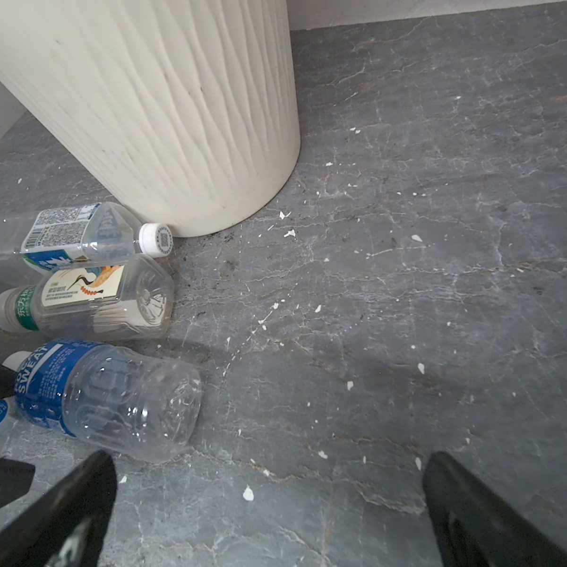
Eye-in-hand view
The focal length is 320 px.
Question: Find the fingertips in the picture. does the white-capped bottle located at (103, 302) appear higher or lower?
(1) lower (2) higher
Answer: 2

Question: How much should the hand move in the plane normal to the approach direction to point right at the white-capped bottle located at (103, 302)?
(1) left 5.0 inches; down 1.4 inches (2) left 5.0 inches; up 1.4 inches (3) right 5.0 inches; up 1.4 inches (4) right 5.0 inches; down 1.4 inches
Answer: 1

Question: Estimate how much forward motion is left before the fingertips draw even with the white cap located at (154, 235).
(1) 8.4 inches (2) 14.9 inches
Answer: 1

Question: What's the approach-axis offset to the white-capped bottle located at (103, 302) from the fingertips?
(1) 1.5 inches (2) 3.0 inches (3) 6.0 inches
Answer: 3

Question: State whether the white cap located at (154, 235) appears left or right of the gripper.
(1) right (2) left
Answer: 2

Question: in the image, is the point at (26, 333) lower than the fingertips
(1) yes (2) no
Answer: 2

